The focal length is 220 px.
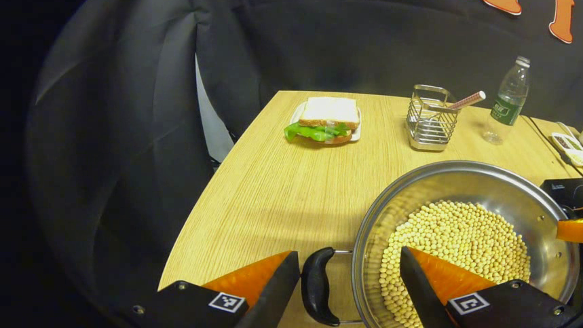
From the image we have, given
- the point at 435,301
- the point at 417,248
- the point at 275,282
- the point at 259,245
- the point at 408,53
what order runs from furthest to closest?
the point at 408,53 → the point at 259,245 → the point at 417,248 → the point at 275,282 → the point at 435,301

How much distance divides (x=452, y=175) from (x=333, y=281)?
0.185 m

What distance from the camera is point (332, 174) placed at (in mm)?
308

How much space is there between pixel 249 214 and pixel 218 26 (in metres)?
0.634

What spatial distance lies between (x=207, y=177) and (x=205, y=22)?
1.959 feet

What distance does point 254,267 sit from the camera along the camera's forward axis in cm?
12.4

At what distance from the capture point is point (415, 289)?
0.092 meters

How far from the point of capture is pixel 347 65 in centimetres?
56.1

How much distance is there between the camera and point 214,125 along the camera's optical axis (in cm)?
75.3

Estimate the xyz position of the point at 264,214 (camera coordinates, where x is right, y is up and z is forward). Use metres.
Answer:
(-0.036, -0.072, 0.267)

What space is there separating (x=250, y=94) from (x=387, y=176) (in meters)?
0.577

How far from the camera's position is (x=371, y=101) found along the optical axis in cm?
48.1

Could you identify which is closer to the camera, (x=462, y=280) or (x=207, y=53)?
(x=462, y=280)

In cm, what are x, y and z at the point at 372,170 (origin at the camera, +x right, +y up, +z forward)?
(11.8, -1.2, 30.4)

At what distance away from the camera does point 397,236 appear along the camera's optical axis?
0.661ft

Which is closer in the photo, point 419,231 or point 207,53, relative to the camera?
point 419,231

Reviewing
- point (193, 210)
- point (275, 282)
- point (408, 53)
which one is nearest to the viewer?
point (275, 282)

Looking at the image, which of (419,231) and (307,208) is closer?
(419,231)

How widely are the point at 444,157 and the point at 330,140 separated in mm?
201

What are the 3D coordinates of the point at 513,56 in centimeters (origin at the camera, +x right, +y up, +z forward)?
(60.8, 35.6, 29.2)

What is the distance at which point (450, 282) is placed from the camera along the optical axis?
0.248 feet

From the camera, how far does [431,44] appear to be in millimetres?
416

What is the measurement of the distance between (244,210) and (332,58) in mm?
535
